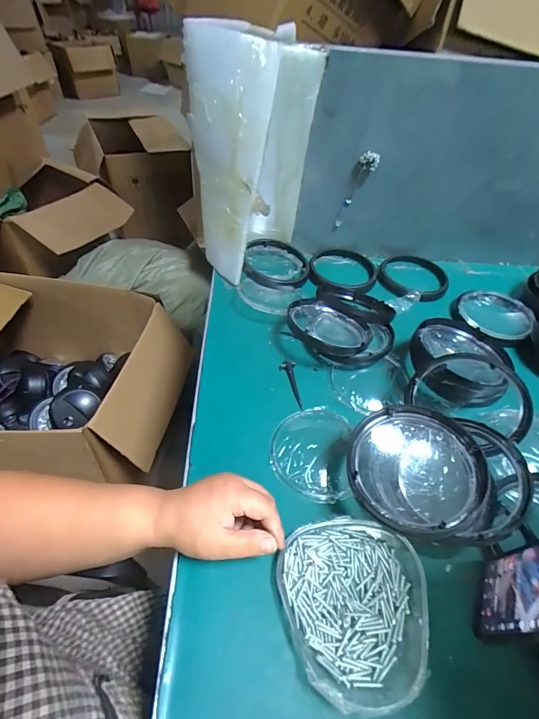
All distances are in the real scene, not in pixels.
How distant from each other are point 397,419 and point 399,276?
444 mm

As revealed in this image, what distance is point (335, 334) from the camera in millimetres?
619

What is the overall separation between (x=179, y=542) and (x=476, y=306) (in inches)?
25.28

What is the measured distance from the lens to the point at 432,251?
30.96 inches

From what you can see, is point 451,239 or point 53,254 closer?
point 451,239

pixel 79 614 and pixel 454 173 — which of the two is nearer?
pixel 79 614

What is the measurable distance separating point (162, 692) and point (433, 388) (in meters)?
0.44

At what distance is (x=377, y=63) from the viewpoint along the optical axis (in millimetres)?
518

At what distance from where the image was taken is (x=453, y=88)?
0.57 m

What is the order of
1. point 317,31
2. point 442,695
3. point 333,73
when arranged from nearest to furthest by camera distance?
point 442,695, point 333,73, point 317,31

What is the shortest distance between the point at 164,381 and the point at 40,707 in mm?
886

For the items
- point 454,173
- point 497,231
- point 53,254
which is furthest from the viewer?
point 53,254

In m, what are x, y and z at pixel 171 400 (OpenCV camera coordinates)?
(-0.298, 0.126, 1.104)

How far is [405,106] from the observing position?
0.58 metres

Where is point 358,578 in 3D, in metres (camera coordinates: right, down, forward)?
(0.090, 0.220, 0.364)

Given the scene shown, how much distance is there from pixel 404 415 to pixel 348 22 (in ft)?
3.69

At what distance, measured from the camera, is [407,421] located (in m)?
0.42

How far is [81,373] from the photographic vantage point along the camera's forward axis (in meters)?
0.95

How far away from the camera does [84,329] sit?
117.2 centimetres

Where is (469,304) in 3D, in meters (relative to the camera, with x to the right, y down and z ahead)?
(0.376, -0.103, 0.679)

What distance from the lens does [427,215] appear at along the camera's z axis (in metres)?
0.73

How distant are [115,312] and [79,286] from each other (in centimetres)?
11.8

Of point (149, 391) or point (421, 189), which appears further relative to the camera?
point (149, 391)
